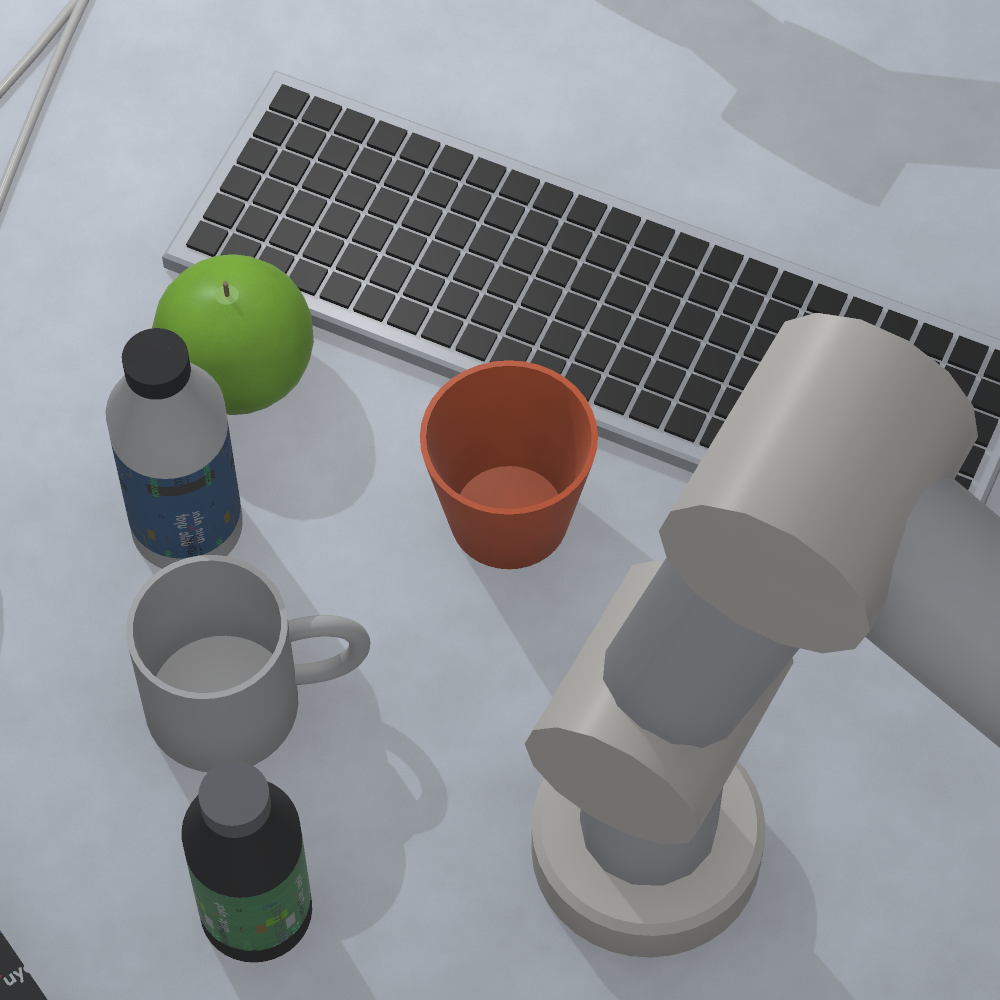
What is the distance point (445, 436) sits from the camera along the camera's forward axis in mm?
1521

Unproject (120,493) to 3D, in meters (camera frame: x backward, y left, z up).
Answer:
(-1.566, 0.188, 0.003)

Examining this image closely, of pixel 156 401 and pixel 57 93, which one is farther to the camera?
pixel 57 93

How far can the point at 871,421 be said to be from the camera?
1.080 m

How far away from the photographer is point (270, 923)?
1.409 meters

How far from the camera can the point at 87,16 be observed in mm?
1710

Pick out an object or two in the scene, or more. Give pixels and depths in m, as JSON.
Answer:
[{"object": "mug", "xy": [220, 649], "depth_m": 1.519}]

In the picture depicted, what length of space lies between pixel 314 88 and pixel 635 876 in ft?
1.598

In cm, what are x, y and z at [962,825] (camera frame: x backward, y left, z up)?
(-147.7, -21.6, -15.2)

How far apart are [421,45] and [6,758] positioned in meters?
0.461

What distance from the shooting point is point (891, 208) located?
1.646 m

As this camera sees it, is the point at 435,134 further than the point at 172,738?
Yes

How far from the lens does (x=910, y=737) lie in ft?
4.919

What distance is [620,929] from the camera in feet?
4.656

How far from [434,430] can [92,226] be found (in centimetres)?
25.2

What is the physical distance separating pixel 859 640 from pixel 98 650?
0.535 m

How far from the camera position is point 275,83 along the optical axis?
1670mm
